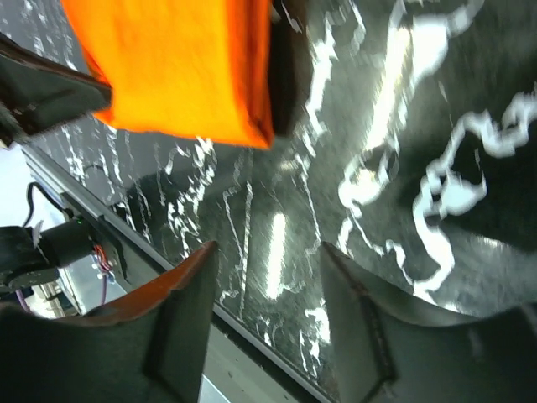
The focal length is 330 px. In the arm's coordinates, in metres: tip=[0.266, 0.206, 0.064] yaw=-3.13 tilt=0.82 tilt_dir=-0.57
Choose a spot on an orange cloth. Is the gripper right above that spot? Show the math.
Orange cloth: at (183, 63)
Going straight down, the gripper lands at: (334, 206)
Offset right in the image ~ -0.079 m
Offset up in the image ~ 0.074 m
Image right, in the arm's axes = (cos(yaw), sin(yaw)) = (cos(-3.13), sin(-3.13)) = (-1.000, -0.012)
Image up, in the arm's axes = (-sin(yaw), cos(yaw)) = (0.012, -1.000)
Move = offset right * image right + offset up * image up = -0.079 * (-1.000, -0.012) + 0.074 * (0.012, -1.000) = (0.080, -0.073) m
Target = tip + move = (0.266, 0.206) + (0.080, -0.073) = (0.346, 0.133) m
Distance to move = sqrt(0.080**2 + (-0.073)**2) = 0.108 m
Lined up (within 0.02 m)? 0.108 >= 0.02, so no
